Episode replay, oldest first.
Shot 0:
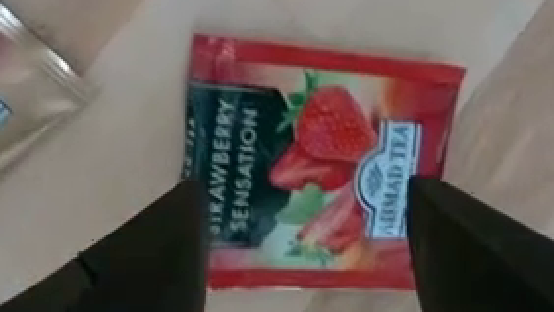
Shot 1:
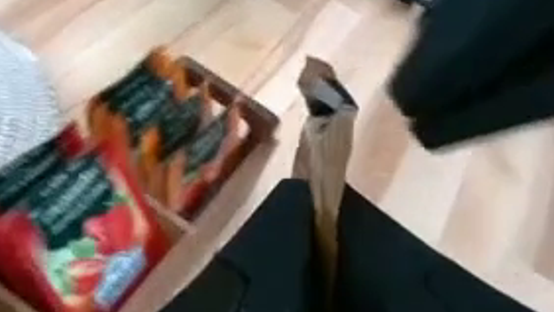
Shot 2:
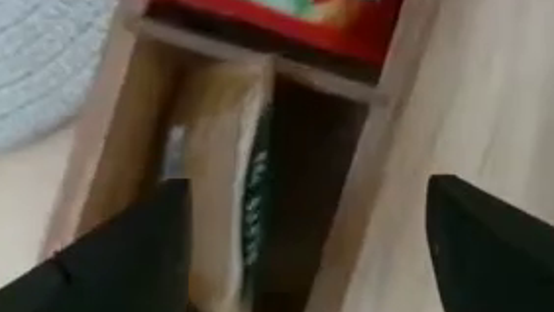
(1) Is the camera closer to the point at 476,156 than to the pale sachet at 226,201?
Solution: no
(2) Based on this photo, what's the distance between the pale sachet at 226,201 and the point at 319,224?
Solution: approximately 5.6 cm
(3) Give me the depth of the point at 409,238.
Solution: approximately 19.6 cm
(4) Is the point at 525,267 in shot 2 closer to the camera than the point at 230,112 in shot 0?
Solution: yes
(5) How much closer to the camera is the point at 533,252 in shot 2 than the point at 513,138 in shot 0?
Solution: 11.1 cm
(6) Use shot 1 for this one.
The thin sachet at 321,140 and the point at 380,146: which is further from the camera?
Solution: the point at 380,146
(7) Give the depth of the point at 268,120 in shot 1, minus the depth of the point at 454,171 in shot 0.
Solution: 16.2 cm
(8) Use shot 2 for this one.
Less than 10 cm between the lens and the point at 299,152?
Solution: no
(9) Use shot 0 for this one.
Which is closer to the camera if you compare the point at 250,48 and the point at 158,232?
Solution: the point at 158,232
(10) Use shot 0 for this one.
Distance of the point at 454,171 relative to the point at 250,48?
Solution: approximately 7.0 cm
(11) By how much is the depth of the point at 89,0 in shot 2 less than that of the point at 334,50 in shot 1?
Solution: 30.8 cm
